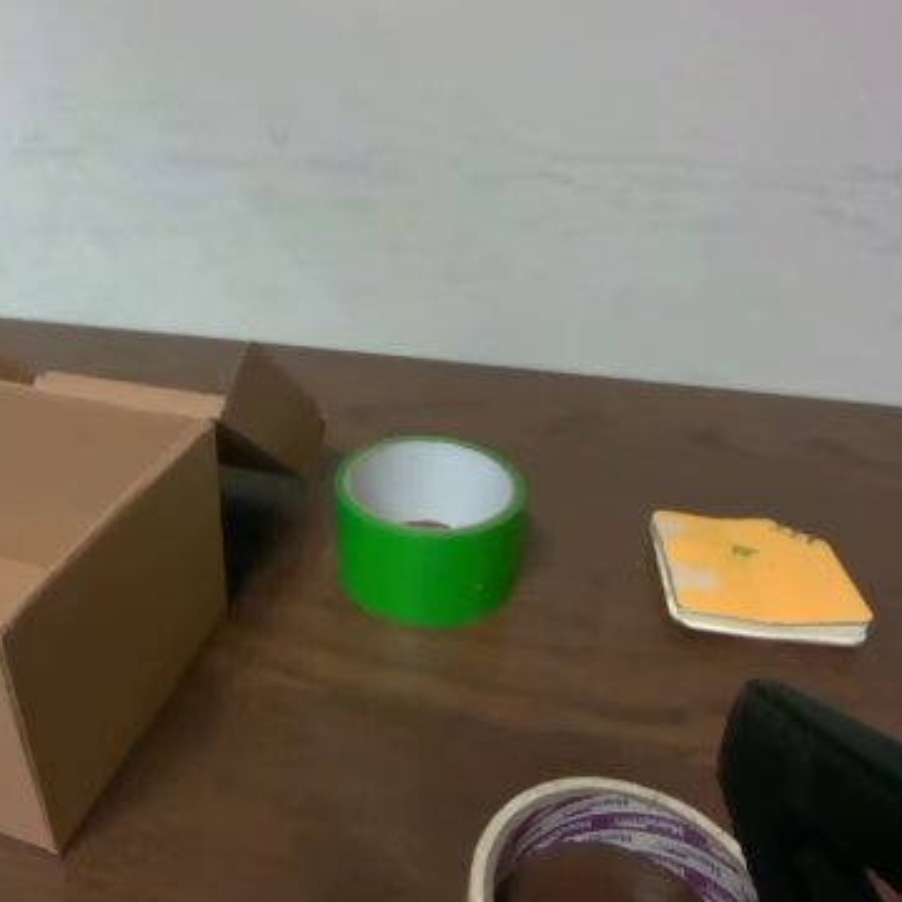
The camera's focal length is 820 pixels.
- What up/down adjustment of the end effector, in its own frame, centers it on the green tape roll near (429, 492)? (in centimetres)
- The up/down move of the end effector in its own frame that lines it up with the green tape roll near (429, 492) is 12.4 cm down.
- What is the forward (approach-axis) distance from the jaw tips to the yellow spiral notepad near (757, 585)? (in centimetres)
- Looks like 23.2 cm.
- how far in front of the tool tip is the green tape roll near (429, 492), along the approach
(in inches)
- Looks like 11.9 in.
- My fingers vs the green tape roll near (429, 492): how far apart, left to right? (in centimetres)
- My estimate is 4.9 cm to the right.
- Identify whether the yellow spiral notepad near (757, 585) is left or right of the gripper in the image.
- The answer is right.
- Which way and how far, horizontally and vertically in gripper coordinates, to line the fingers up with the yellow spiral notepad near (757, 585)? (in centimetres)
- Move 18.8 cm to the right and 13.4 cm down.
